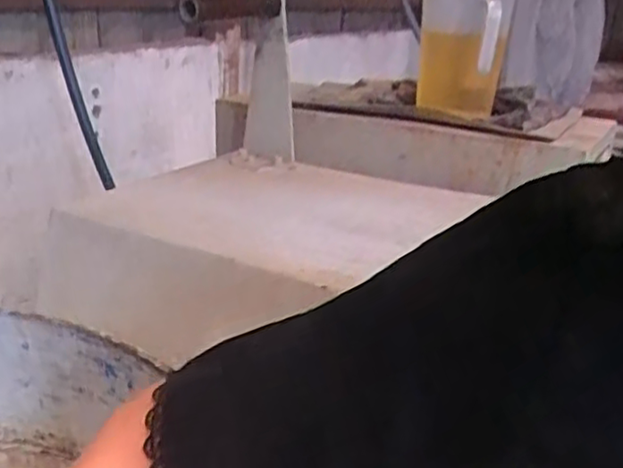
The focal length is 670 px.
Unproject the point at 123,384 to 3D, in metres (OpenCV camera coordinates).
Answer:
(-0.143, 0.114, 0.501)

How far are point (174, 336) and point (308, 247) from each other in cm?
14.6

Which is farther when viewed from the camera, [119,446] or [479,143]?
[479,143]

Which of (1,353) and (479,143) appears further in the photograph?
(479,143)

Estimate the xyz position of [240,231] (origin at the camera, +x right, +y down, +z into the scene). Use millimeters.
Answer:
(-66, -2, 629)

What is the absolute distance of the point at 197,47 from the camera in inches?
87.89

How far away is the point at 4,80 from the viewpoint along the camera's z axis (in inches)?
54.42

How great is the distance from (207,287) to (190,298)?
23 mm

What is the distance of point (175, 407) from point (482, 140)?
607 millimetres

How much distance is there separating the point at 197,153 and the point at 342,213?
1534 mm

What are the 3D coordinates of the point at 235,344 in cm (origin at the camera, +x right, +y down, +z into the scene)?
(-3.5, 5.2, 31.0)

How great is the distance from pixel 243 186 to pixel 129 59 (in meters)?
1.31

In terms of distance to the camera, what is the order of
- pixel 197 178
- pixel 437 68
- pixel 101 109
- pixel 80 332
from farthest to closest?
pixel 101 109, pixel 437 68, pixel 197 178, pixel 80 332

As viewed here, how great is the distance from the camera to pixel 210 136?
7.343 ft

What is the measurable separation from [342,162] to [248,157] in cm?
12.4

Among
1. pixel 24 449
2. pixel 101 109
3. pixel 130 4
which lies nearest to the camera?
pixel 24 449

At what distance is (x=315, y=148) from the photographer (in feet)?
2.92

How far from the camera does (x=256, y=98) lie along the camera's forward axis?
0.91 m

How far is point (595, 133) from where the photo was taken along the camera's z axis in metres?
0.82

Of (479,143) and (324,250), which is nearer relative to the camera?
(324,250)

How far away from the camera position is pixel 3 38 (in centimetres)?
145.1

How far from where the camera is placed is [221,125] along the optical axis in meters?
0.97

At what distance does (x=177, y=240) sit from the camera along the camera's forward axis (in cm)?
61.3
